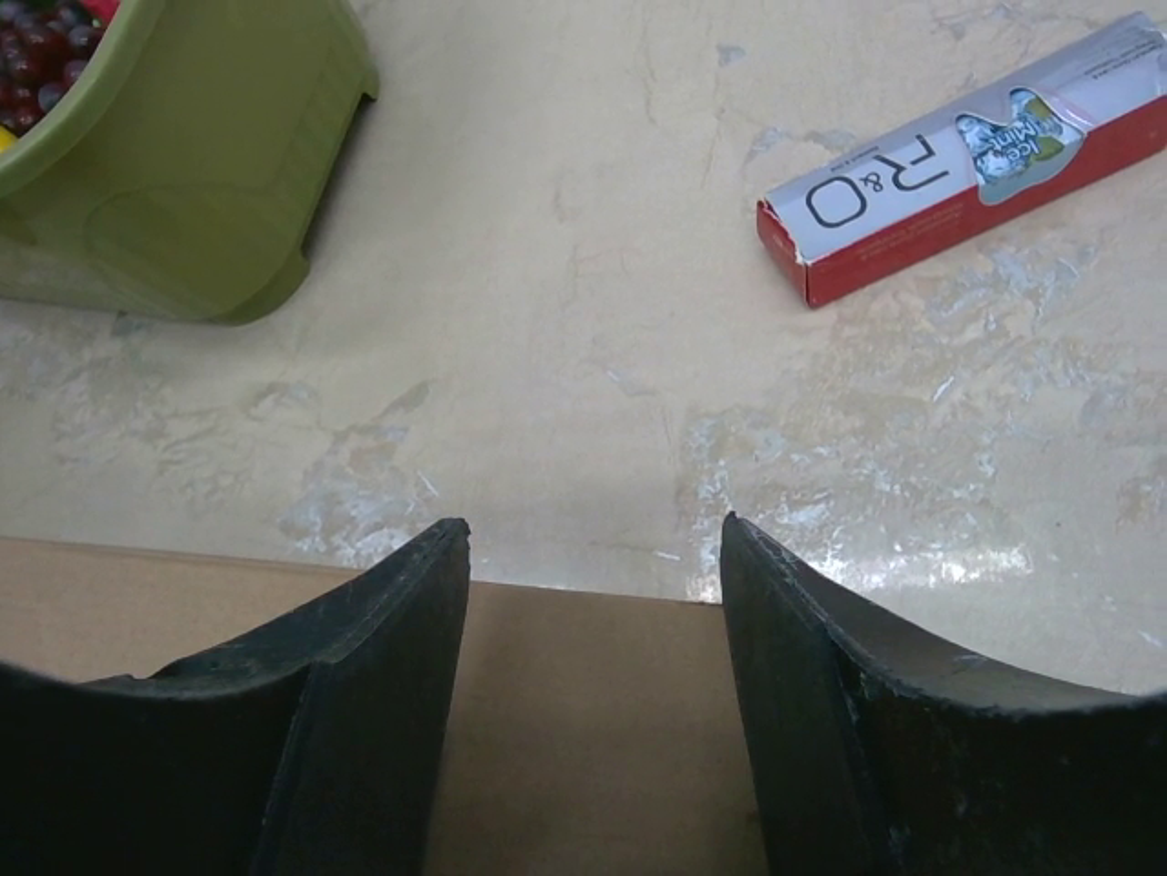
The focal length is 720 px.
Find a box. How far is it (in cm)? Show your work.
Location: (1076, 117)
Endpoints: (947, 106), (1003, 221)
Apparent size = √((1003 − 947)² + (221 − 106)²) = 128 px
Real size ≈ 6.0 cm
Distance from the camera = focal length × real size ÷ apparent size = 720 × 6.0 ÷ 128 = 33.8 cm
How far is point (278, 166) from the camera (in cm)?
40.2
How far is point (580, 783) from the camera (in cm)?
13.5
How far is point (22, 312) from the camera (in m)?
0.514
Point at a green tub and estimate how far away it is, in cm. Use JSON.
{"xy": [159, 196], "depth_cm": 34.4}
